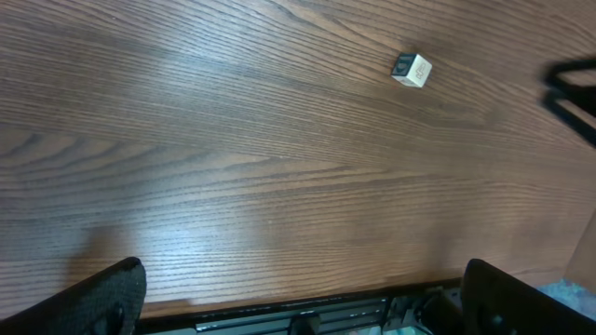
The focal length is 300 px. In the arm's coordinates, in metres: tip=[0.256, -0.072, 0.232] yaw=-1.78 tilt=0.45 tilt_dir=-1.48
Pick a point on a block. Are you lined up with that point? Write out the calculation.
Block: pixel (411, 73)
Spot straight below the gripper: (196, 131)
Gap right in the picture ≈ 0.244 m
Gap up in the picture ≈ 0.057 m
Picture right, in the arm's axes = (cos(yaw), sin(yaw)) = (cos(-1.78), sin(-1.78)) = (-0.208, -0.978)
Picture up, in the arm's axes = (-sin(yaw), cos(yaw)) = (0.978, -0.208)
Move = gap right × picture right + gap up × picture up = 0.244 × (-0.208, -0.978) + 0.057 × (0.978, -0.208) = (0.005, -0.250) m
Goal = tip + move = (0.256, -0.072) + (0.005, -0.250) = (0.261, -0.322) m
Length of the move = √(0.005² + (-0.250)²) = 0.250 m
Lined up (within 0.02 m)? 0.250 ≥ 0.02, so no
